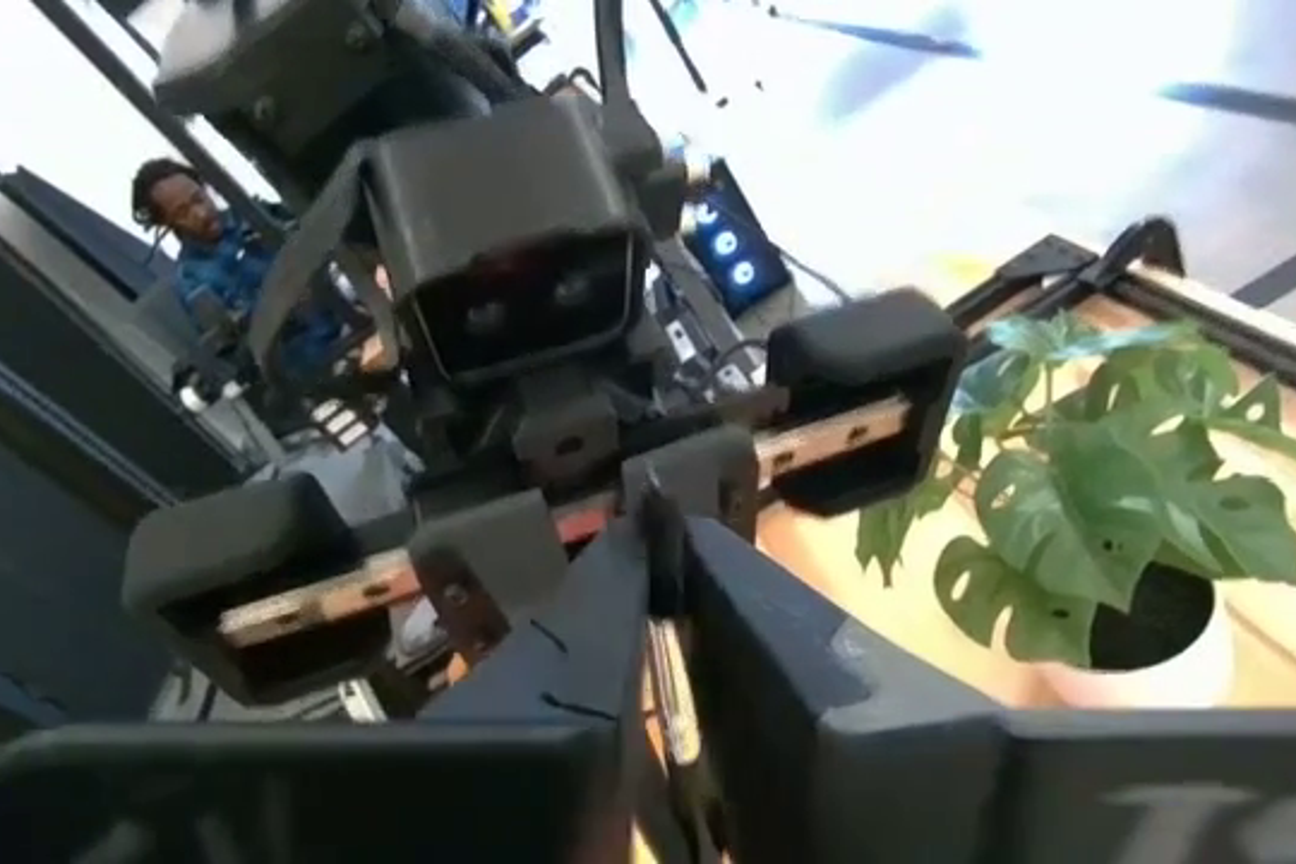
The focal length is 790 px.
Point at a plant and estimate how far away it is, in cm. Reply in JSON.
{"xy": [1105, 495], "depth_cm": 30.6}
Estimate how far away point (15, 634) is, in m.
2.565
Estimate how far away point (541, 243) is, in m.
0.141
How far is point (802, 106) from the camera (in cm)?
330.3
